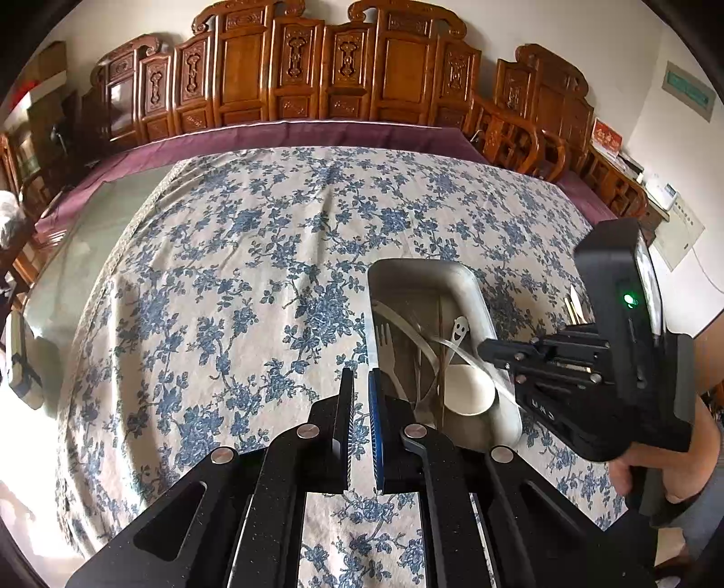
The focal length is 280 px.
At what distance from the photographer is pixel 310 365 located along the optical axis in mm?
273

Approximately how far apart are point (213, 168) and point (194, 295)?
1.132 feet

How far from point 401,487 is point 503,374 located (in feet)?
0.695

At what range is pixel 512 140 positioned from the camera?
29.47 inches

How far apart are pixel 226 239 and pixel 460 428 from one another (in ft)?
1.263

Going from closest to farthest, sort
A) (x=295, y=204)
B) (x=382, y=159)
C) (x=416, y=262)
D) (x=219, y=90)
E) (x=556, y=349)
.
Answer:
1. (x=556, y=349)
2. (x=416, y=262)
3. (x=295, y=204)
4. (x=382, y=159)
5. (x=219, y=90)

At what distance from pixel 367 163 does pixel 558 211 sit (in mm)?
488

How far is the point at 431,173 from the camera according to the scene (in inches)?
20.93

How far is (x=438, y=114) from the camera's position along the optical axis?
101.1 cm

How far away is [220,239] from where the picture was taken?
36.2cm

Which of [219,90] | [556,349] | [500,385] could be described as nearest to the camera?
[556,349]

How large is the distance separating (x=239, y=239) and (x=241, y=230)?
1.9cm

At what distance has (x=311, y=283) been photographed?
1.086 ft

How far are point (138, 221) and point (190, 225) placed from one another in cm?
14.0

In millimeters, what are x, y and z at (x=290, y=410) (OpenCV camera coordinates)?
(-67, 97, 245)

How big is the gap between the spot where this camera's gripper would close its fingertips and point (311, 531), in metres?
0.171

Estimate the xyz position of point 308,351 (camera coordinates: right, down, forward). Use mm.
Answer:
(-54, 45, 281)

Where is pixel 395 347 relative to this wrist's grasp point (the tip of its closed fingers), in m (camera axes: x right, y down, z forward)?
(0.035, 0.006, 0.157)

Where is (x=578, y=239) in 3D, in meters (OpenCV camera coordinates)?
(0.504, -0.159, 0.486)

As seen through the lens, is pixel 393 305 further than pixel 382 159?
No

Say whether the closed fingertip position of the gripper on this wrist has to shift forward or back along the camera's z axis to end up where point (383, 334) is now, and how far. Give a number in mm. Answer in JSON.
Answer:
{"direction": "forward", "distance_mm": 147}

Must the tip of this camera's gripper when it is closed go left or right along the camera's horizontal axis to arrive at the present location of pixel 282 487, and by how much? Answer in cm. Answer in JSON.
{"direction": "left", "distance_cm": 1.9}

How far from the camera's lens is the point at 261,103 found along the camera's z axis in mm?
917

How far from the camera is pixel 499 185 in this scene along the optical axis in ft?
1.818

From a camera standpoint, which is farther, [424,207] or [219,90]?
[219,90]

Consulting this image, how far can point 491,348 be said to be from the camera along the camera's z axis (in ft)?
0.674

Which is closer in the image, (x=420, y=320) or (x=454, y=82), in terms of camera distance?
(x=420, y=320)
